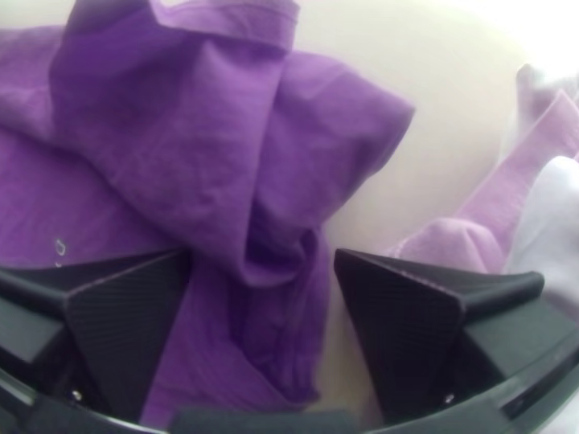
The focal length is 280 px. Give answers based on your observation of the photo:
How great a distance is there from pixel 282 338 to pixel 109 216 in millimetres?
119

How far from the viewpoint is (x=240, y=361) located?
12.7 centimetres

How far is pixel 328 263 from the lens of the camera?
0.441 ft

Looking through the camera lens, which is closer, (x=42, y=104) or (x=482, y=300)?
(x=482, y=300)

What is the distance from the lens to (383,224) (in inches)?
5.58

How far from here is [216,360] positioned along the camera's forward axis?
0.126m

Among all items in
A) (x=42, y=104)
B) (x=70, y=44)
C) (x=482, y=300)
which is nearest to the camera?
(x=482, y=300)

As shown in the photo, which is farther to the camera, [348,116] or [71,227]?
[71,227]

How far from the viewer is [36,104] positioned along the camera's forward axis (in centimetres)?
12.1

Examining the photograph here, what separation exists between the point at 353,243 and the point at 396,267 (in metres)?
0.066

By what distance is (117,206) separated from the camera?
13.8 centimetres

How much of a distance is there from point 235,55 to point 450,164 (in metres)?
0.131

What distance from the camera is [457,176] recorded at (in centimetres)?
14.1

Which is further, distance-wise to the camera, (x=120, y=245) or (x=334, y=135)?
(x=120, y=245)

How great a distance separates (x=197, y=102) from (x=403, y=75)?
12.5 centimetres

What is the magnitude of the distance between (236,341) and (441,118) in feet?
0.558

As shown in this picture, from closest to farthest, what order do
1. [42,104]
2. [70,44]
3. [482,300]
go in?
[482,300] < [70,44] < [42,104]

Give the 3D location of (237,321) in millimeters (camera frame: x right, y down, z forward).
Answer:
(-25, 52, 128)

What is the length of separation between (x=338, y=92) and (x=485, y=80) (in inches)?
5.44

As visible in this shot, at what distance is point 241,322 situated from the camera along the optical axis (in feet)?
0.420

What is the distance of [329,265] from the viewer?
135 millimetres

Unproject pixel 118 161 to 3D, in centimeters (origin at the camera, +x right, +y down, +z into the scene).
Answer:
(-7.9, -2.4, 10.8)

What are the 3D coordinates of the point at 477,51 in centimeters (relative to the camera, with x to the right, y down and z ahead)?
(14.5, -11.6, 14.2)
